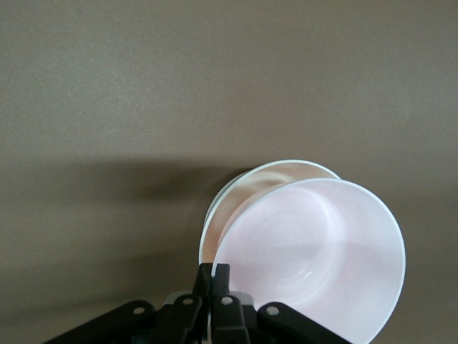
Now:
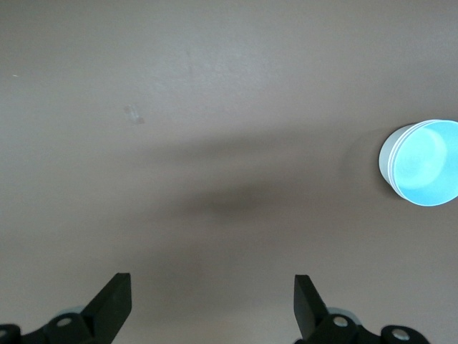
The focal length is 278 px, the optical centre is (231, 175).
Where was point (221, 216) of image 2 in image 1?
out of view
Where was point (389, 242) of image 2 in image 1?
out of view
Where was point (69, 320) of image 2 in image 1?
on the gripper
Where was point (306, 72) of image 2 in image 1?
[30, 36]
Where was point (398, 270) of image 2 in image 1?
out of view
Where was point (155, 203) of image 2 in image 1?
out of view
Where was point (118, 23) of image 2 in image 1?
out of view
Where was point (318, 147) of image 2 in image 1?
[66, 214]
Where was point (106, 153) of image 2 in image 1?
out of view
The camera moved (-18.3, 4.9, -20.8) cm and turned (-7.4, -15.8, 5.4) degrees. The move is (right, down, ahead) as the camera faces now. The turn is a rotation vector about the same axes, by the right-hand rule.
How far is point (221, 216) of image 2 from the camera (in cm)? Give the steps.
Match in image 1: out of view, so can't triangulate
Depth ≈ 43.6 cm
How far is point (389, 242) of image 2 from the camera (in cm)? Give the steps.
Match in image 1: out of view, so can't triangulate
Depth ≈ 46.2 cm
